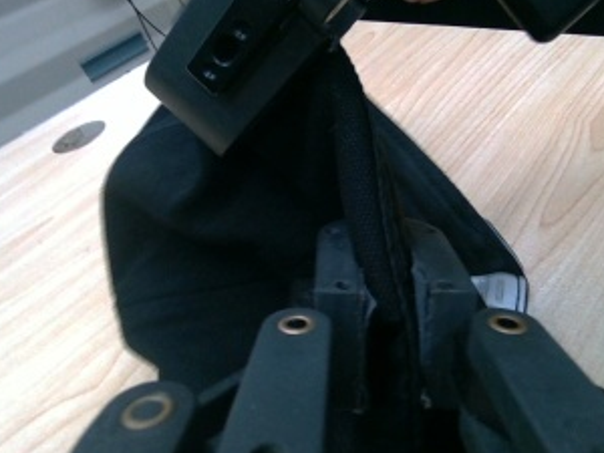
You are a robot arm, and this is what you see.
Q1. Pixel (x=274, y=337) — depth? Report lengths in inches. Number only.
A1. 2.7

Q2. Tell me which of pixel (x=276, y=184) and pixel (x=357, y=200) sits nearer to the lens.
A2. pixel (x=357, y=200)

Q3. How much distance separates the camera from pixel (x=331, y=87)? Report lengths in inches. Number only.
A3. 3.9

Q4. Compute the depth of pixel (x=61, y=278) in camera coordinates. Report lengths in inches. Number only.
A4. 10.1

